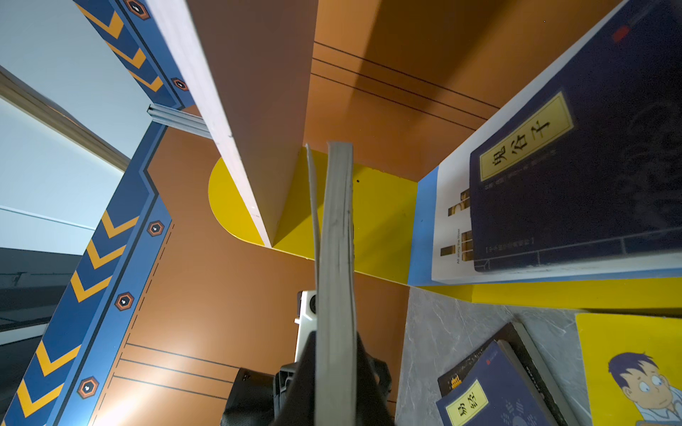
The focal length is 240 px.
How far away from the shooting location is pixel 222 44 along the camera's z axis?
0.084 meters

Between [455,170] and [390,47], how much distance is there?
24.8 cm

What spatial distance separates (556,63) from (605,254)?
163mm

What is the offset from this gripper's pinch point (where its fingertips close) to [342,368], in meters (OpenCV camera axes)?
(0.003, -0.011, -0.031)

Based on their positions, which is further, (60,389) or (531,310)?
(60,389)

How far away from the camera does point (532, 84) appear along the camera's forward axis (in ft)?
0.756

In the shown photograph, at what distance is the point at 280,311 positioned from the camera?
0.718 metres

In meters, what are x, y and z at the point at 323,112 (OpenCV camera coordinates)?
(-0.025, -0.232, 0.630)

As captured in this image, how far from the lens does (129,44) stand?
1.872 feet

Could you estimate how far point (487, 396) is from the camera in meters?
0.358

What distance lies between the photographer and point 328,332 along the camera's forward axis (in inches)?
2.64

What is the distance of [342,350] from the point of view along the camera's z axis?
6.5cm

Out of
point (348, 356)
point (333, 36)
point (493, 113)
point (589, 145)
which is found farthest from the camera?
point (493, 113)

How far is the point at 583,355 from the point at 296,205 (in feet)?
1.390

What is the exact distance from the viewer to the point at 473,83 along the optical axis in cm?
45.0

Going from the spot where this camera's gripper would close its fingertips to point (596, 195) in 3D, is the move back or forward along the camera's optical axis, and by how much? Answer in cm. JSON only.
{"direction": "forward", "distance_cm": 6.1}

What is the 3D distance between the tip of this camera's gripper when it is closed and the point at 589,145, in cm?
21.1

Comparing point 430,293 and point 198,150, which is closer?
point 430,293

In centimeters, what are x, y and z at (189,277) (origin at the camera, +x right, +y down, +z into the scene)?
(-42.1, 19.3, 70.5)

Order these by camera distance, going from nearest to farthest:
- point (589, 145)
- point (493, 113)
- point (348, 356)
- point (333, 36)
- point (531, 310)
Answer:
1. point (348, 356)
2. point (589, 145)
3. point (531, 310)
4. point (333, 36)
5. point (493, 113)

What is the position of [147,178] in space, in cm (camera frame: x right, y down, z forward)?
(-58.4, -8.5, 75.4)

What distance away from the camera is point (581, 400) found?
10.71 inches

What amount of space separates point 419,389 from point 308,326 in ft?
1.505

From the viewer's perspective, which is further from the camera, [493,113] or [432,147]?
[432,147]

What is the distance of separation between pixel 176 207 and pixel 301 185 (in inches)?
20.21

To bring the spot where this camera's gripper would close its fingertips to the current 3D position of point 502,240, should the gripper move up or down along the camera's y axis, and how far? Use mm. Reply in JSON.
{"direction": "up", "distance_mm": 21}

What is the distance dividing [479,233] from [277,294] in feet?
2.024
